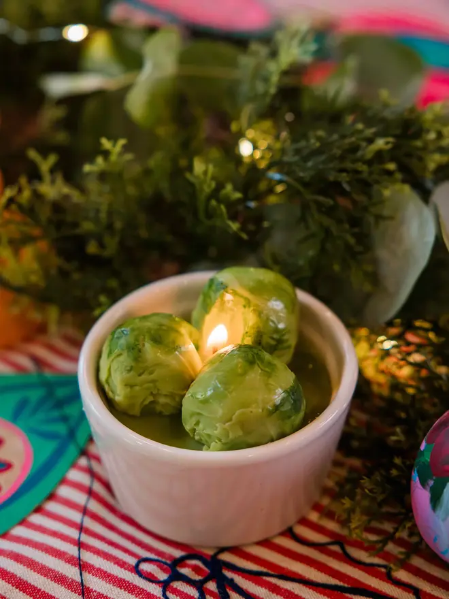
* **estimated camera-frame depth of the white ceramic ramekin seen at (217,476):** 10.5 inches
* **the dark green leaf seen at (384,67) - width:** 1.3 inches
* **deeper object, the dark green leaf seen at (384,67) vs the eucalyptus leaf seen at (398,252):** The dark green leaf
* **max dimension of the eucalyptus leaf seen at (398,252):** 1.9 inches
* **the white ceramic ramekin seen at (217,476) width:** 3.5 inches
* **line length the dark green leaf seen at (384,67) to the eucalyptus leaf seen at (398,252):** 6.0 inches
